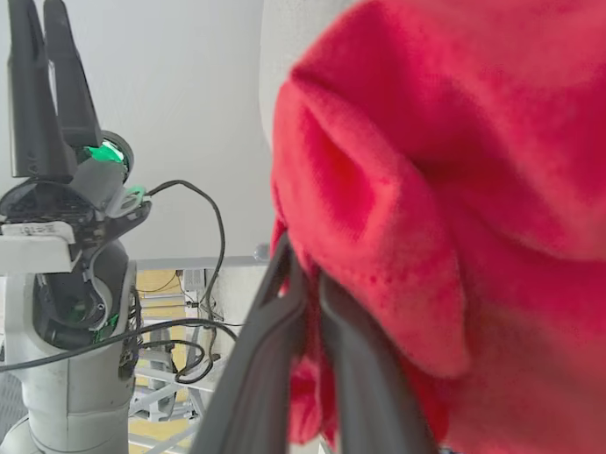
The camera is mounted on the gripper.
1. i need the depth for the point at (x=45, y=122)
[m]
It's about 0.192 m away.
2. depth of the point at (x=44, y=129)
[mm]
192 mm.
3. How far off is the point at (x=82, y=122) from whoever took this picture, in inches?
That's 9.7 in.
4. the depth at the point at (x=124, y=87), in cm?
It's roughly 57.9 cm from the lens.
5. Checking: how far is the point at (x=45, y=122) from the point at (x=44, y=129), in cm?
roughly 0.3 cm
